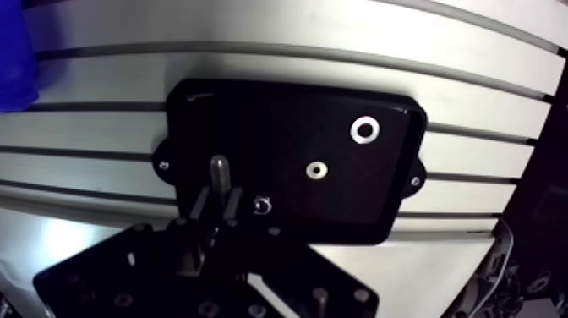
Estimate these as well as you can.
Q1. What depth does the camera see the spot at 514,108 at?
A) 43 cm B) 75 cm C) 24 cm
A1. C

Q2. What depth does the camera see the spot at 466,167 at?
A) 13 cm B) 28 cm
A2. B

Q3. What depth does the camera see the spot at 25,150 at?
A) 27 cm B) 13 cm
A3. A

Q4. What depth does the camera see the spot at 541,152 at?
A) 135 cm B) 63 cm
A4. A

